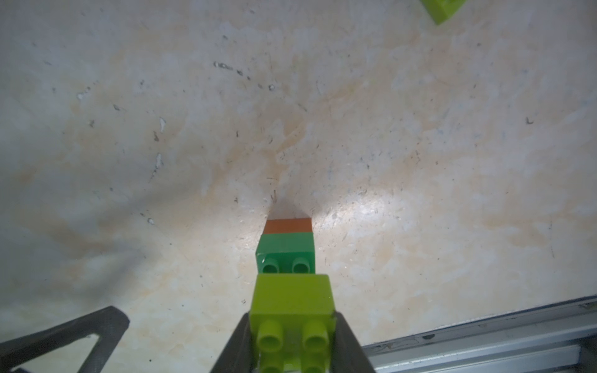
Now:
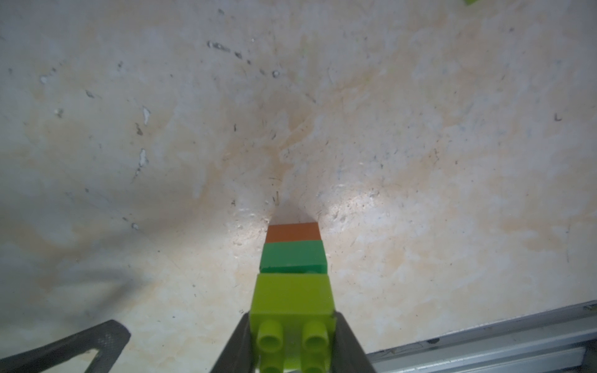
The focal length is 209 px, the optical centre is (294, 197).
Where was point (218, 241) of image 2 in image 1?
[223, 235]
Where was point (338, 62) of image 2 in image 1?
[325, 76]
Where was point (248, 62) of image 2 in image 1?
[248, 78]
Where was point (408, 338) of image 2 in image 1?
[401, 331]
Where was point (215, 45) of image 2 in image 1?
[220, 64]
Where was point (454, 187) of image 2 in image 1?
[436, 185]
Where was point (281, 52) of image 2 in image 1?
[276, 69]
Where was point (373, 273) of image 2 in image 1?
[364, 266]
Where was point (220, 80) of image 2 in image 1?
[224, 93]
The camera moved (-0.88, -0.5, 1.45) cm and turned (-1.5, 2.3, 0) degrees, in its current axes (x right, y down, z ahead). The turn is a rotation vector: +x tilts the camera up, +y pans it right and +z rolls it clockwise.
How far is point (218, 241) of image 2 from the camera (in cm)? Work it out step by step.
Match in image 1: (223, 235)
Lens distortion: small
With the camera's turn undone = (223, 235) rotated by (1.5, -2.3, 0) degrees = (214, 230)
Disparity in y = 230 - 241 = -11 px
Pixels from centre = 230 - 197 = 33 px
Depth = (focal length * move down - pixels from centre * move ahead) / disparity = (209 * (-0.5) - 33 * 1.45) / (-11) = (-104.5 - 47.85) / (-11) = -152.35 / (-11) = 13.8 cm
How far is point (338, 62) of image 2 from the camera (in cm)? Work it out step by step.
Match in image 1: (325, 76)
Lens distortion: small, but non-square pixels can throw off triangulation
Depth ~ 10.3 cm
